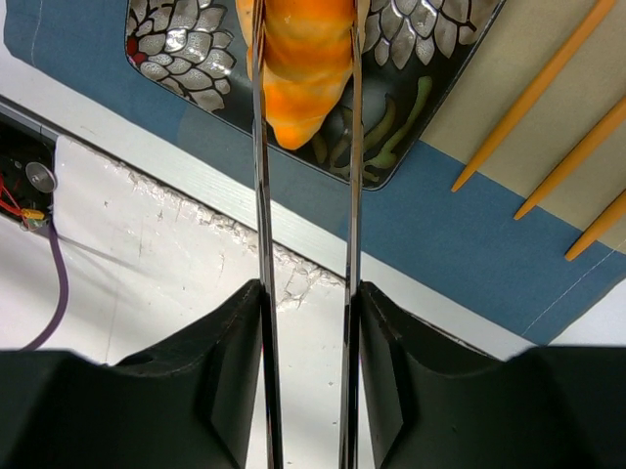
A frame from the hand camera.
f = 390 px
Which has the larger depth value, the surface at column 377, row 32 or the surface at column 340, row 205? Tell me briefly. The surface at column 340, row 205 is deeper.
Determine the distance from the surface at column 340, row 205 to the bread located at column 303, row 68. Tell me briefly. It comes to 11.4cm.
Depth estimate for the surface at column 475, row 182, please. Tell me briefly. That's 25.0cm.
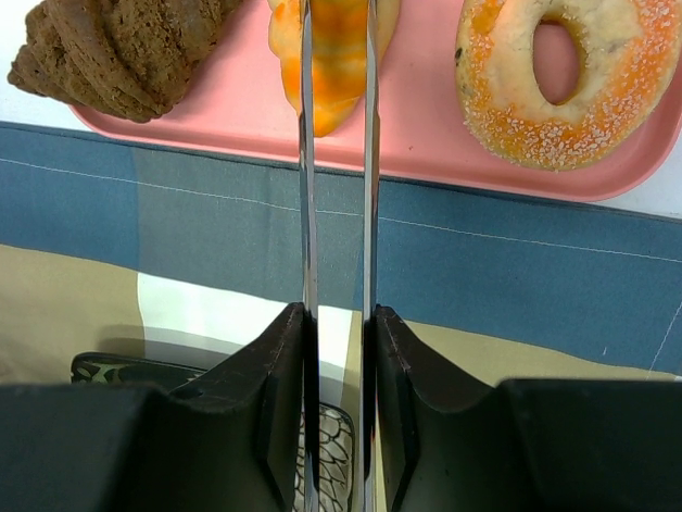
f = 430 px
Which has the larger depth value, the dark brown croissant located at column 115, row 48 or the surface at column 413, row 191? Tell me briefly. The surface at column 413, row 191 is deeper.
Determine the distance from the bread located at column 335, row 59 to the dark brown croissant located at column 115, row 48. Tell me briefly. It comes to 9.5cm.
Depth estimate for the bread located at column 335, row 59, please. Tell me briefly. That's 17.8cm.
